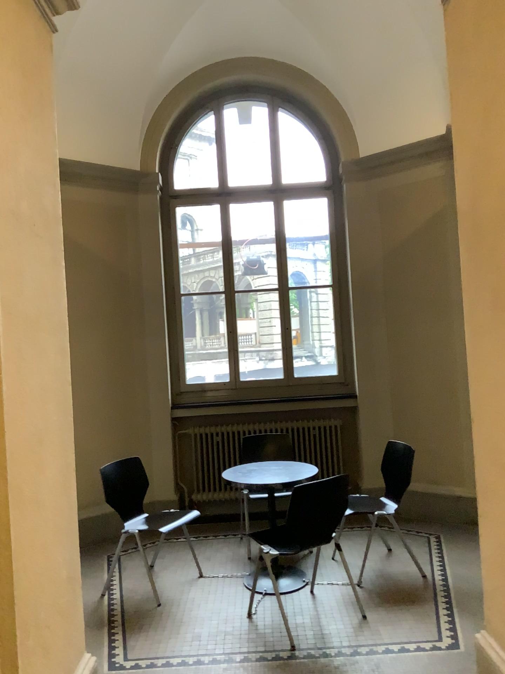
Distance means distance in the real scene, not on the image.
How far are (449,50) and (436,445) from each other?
3337mm

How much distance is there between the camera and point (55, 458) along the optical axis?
221 centimetres

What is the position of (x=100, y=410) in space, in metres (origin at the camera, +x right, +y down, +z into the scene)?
(-1.33, 0.66, 4.86)

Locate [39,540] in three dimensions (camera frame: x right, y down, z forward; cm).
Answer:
(-76, 73, 200)

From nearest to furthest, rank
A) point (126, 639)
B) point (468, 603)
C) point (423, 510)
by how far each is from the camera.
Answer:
point (126, 639) < point (468, 603) < point (423, 510)

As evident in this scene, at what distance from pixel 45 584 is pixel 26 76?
1.89m

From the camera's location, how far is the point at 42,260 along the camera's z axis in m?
2.17

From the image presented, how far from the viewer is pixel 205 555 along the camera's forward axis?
4156 millimetres

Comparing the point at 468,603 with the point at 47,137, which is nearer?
the point at 47,137

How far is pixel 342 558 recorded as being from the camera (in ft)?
12.7

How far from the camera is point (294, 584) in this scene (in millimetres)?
3529

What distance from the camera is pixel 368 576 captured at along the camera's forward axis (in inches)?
143

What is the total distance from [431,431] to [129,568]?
269cm

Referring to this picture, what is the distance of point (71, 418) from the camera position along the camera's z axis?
259 centimetres

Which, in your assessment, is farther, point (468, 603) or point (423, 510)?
point (423, 510)

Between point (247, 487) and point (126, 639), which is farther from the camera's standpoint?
point (247, 487)

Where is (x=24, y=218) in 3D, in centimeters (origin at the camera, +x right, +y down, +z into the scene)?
(-83, -42, 201)

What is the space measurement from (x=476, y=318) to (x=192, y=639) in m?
2.21

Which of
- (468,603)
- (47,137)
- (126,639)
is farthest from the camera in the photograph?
(468,603)

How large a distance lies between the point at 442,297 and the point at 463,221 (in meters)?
2.43

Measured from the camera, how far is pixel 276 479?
11.8 feet

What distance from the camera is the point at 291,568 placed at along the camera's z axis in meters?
3.75

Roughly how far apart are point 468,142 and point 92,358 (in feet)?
11.7
